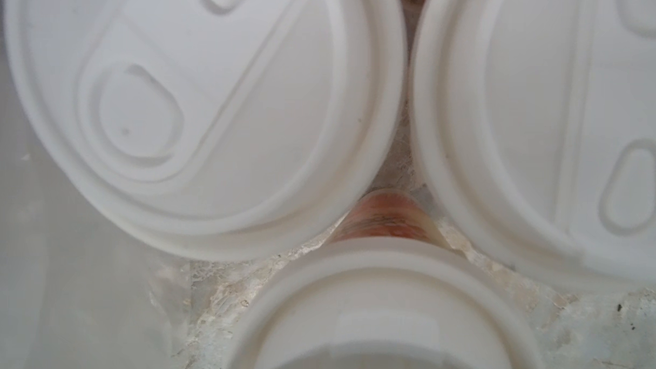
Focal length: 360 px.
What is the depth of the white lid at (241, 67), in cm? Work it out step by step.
True size ≈ 8.2 cm
Opposite edges: (12, 67), (403, 67)
Apparent size = 403 - 12 = 391 px
Distance from the camera = focal length · true size / apparent size = 360 · 8.2 / 391 = 7.5 cm
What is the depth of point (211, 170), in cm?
7.8
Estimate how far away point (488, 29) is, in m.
0.070
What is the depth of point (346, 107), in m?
0.075
